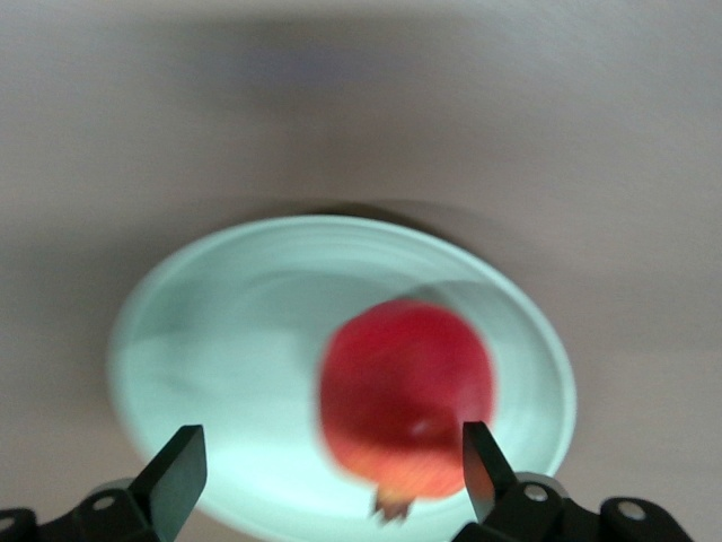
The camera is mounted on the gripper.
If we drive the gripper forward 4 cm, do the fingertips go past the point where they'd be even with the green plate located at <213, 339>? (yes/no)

no

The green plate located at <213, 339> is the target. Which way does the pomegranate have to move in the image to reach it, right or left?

left

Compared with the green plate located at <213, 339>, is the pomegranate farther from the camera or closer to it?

closer

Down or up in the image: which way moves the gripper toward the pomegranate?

up

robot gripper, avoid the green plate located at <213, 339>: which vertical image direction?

down

